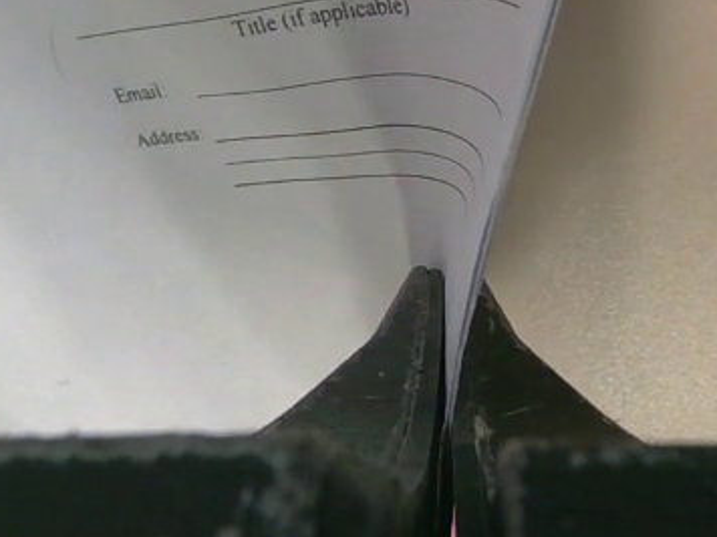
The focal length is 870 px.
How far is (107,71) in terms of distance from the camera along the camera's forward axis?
0.501ft

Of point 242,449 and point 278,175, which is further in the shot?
point 278,175

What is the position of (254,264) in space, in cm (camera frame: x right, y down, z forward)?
(-2.0, -0.1, 17.1)

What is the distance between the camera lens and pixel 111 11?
14.5cm

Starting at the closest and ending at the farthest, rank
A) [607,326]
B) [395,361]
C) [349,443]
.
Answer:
1. [349,443]
2. [395,361]
3. [607,326]

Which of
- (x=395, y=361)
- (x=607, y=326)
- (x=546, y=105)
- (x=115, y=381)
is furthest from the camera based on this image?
(x=115, y=381)

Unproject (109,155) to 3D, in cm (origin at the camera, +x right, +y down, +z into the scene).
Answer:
(-4.6, -2.1, 16.4)

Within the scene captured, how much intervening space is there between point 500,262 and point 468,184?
1.7cm

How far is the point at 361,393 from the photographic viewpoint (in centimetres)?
9.2

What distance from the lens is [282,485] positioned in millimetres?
34

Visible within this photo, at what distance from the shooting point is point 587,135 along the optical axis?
0.14 metres

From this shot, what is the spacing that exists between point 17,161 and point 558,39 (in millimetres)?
106

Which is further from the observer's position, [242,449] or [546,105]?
[546,105]

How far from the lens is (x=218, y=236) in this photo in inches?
6.66

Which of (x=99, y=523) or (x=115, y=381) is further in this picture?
(x=115, y=381)

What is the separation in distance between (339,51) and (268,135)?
0.071 feet

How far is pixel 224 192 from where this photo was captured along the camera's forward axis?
6.40 inches

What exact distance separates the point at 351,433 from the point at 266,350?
10.5cm

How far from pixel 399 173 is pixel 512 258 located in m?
0.03

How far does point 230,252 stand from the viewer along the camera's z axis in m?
0.17

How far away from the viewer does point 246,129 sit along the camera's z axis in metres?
0.15

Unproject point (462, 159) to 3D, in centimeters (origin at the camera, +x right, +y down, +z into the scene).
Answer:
(1.8, -1.9, 14.6)

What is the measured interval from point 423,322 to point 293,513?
0.266 ft
